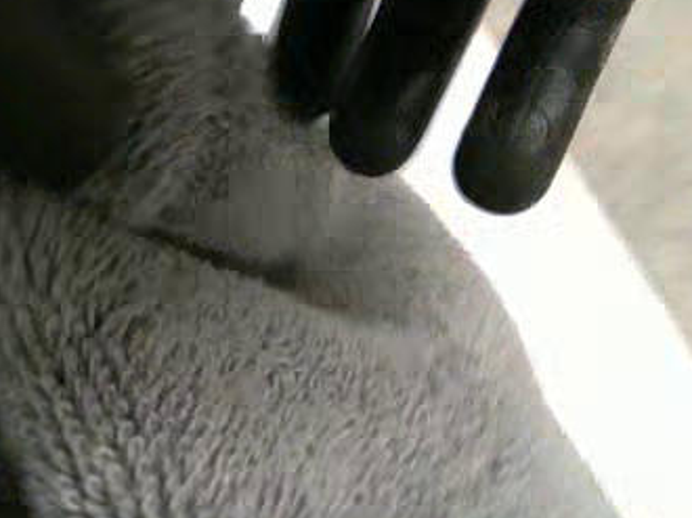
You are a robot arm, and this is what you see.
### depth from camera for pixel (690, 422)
about 560 millimetres

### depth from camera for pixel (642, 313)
about 630 millimetres

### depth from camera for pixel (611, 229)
about 723 millimetres

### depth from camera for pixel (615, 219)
about 728 millimetres

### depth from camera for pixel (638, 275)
about 691 millimetres

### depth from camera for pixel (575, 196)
about 699 millimetres

